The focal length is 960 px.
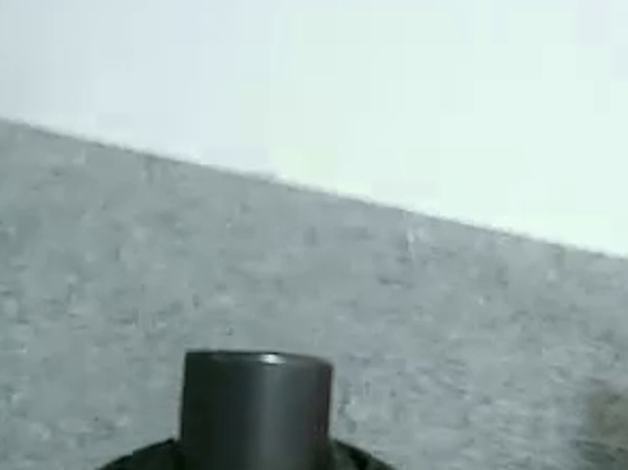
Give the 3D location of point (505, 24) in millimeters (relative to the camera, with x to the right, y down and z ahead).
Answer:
(81, -89, 415)

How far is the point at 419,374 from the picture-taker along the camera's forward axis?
344 mm

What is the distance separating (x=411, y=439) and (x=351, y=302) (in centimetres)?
8.4

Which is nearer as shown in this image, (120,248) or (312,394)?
(312,394)

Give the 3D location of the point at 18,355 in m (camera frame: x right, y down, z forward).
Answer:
(-0.104, 0.042, 0.335)

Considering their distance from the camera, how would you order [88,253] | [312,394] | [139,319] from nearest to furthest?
[312,394] → [139,319] → [88,253]

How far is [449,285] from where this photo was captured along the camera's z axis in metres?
0.402

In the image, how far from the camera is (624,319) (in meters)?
0.388

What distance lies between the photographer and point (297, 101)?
46.1 centimetres

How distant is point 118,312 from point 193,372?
0.262 m

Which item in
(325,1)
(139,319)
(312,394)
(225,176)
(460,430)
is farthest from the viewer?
(225,176)

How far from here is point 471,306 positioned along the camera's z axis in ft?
1.271

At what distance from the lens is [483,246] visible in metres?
0.433

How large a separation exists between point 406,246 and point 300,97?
91mm

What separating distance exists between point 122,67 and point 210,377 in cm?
40.0

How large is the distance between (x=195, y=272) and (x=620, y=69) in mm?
195

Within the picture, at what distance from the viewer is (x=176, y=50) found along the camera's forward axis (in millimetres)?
471

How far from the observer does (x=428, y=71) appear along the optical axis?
43.4cm

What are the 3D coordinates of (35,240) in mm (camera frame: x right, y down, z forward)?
(-118, 2, 407)

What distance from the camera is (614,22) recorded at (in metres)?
0.401

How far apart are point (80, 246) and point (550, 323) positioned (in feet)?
0.643

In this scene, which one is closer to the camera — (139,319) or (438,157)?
(139,319)

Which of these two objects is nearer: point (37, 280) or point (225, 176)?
point (37, 280)
